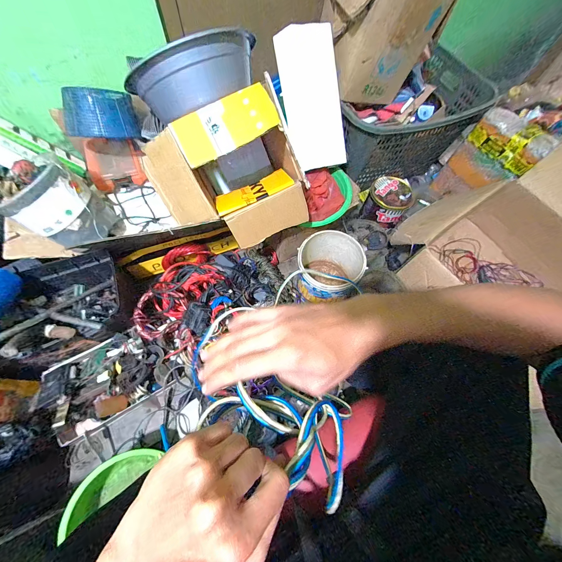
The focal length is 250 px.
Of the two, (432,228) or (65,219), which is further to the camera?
(432,228)

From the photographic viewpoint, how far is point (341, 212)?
0.72 m

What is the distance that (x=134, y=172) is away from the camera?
0.71 meters

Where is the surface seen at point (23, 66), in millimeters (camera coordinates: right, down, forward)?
(-606, -504, 582)

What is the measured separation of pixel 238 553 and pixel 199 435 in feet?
0.23

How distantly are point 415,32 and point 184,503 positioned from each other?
0.97 m

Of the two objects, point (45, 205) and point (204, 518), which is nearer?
point (204, 518)

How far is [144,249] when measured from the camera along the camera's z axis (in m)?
0.74

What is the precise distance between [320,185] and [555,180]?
714 mm

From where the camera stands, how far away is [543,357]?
0.786 feet

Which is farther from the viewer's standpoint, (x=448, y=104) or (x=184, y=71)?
(x=448, y=104)

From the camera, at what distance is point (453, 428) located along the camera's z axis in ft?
1.25

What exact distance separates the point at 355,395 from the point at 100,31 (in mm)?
1012

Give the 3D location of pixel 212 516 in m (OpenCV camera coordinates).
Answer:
(-0.039, 0.133, 0.139)

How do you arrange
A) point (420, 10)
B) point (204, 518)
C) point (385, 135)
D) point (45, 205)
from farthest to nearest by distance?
point (385, 135), point (420, 10), point (45, 205), point (204, 518)

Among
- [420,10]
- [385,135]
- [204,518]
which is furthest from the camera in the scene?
[385,135]

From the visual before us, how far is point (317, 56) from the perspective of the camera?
2.103 ft

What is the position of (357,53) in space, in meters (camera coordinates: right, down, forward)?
(0.201, -0.598, 0.649)

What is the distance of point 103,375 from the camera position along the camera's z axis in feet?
2.05

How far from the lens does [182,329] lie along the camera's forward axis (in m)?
0.72

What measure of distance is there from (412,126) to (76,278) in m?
1.16

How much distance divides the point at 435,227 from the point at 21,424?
1.08 m

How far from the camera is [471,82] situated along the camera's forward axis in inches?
34.70
